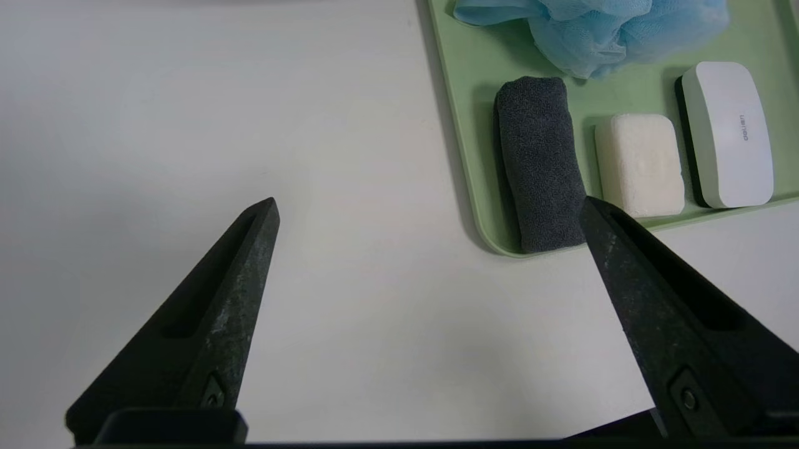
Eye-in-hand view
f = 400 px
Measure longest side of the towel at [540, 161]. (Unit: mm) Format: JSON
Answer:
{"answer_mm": 126}
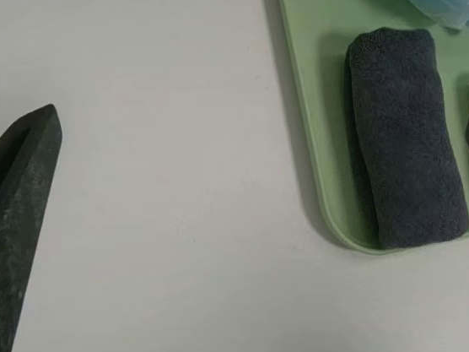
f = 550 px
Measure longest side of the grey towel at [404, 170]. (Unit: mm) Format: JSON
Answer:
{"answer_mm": 125}
